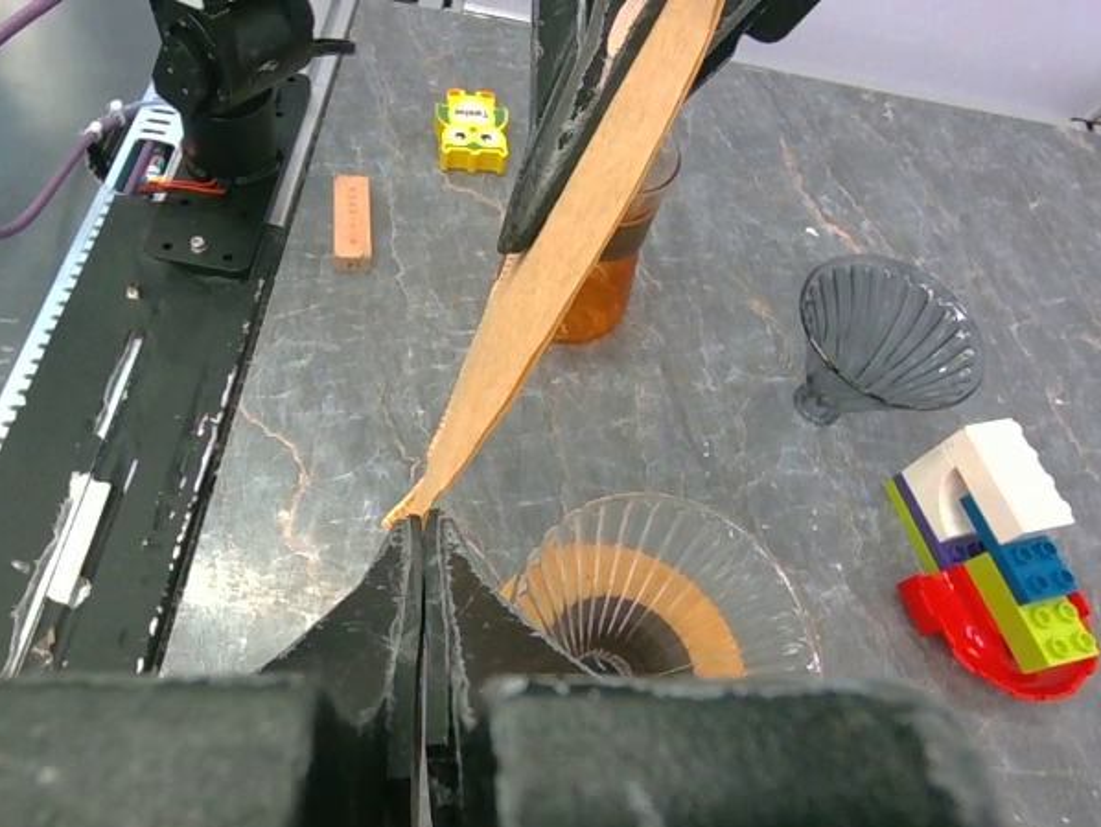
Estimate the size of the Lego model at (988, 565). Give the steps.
True size ≈ 14.7 cm
Edges: (961, 429), (1014, 695)
Apparent size = sqrt((1014 - 961)^2 + (695 - 429)^2) = 271 px
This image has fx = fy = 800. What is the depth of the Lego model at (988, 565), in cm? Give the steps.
Depth = focal length * true size / apparent size = 800 * 14.7 / 271 = 43.4 cm
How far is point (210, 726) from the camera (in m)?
0.033
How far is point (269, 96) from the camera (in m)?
0.508
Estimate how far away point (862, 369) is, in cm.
51.1
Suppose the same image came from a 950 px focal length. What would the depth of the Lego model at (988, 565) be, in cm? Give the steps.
Depth = focal length * true size / apparent size = 950 * 14.7 / 271 = 51.5 cm
